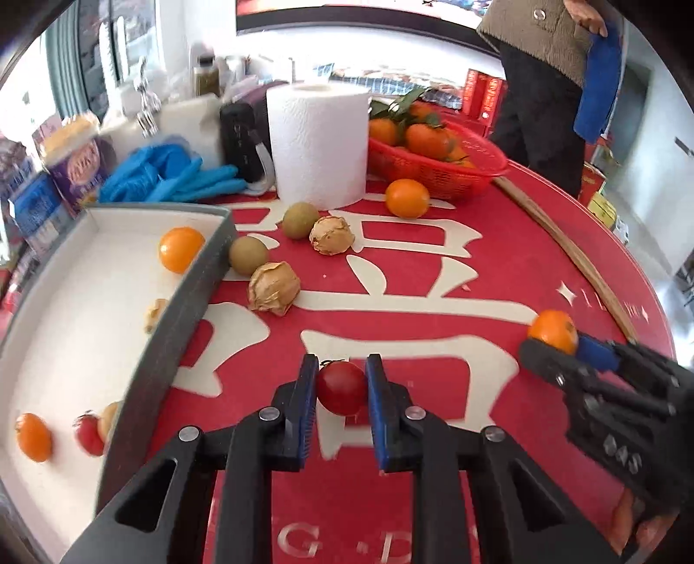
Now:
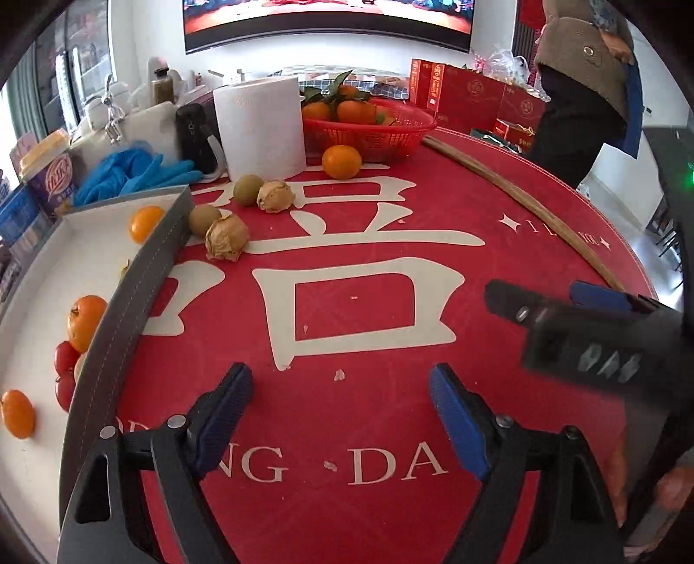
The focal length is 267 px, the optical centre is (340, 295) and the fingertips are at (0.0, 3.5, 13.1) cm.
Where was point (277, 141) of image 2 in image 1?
[337, 163]
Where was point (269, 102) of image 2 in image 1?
[332, 117]
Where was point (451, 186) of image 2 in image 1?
[517, 242]
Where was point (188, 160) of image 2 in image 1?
[231, 165]
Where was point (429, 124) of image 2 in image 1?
[502, 165]
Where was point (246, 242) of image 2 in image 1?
[296, 295]
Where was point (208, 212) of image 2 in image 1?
[253, 244]
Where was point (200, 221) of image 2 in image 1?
[242, 256]
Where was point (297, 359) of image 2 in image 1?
[344, 449]
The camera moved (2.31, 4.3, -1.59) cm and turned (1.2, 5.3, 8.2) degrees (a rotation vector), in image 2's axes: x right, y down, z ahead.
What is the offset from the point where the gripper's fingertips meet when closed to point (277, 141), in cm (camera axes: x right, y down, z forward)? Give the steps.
Match in image 1: (337, 163)
Lens distortion: too large to triangulate
Depth by eye ~ 20.3 cm
Right of the camera ~ -5.6 cm
Down from the camera ~ -13.7 cm
From the fingertips = (right, down, depth) - fingertips = (-5.6, -13.7, 20.3) - (0.0, 3.5, 13.1) = (-5.6, -17.2, 7.2) cm
Between the fingers? no
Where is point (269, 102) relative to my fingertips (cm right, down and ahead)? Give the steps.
Match in image 1: (332, 117)
Lens distortion: too large to triangulate
Depth by eye ~ 17.1 cm
Right of the camera ~ -5.8 cm
Down from the camera ~ -15.9 cm
From the fingertips = (right, down, depth) - fingertips = (-5.8, -15.9, 17.1) - (0.0, 3.5, 13.1) = (-5.8, -19.4, 4.0) cm
Between the fingers? no
